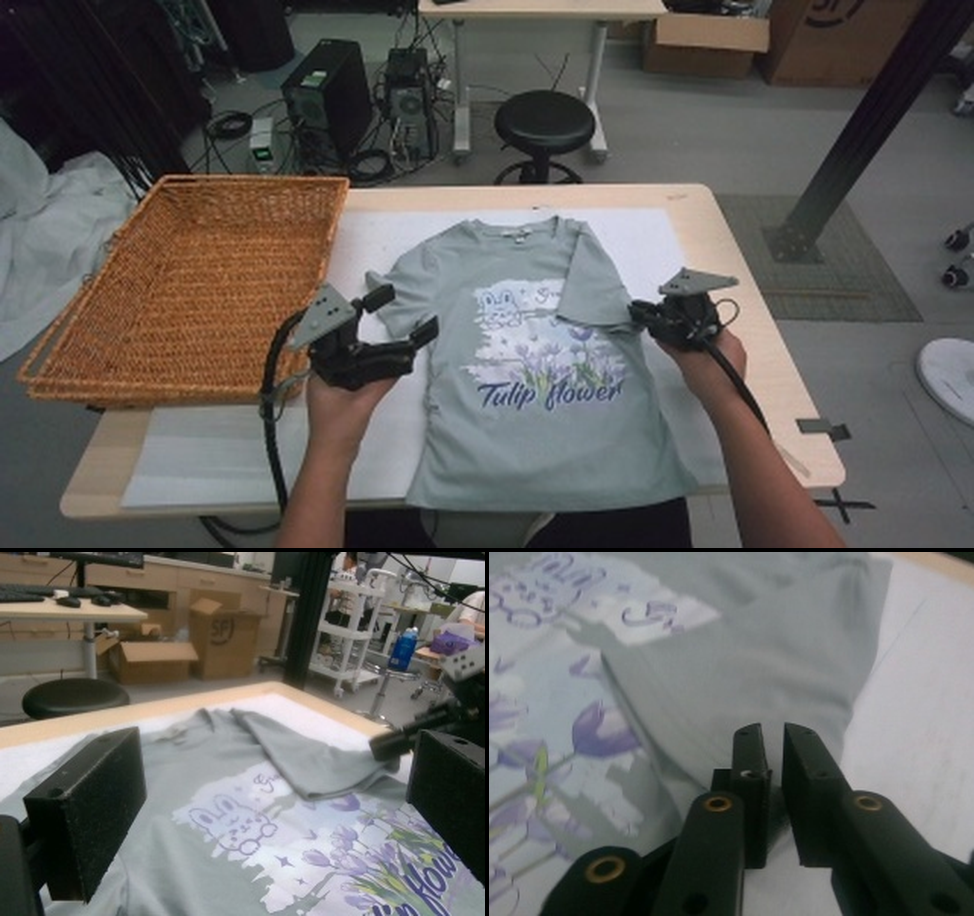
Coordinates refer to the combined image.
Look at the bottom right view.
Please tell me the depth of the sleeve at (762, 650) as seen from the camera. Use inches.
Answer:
Approx. 7.4 in.
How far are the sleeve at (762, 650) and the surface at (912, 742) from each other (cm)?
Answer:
Approx. 9.4 cm.
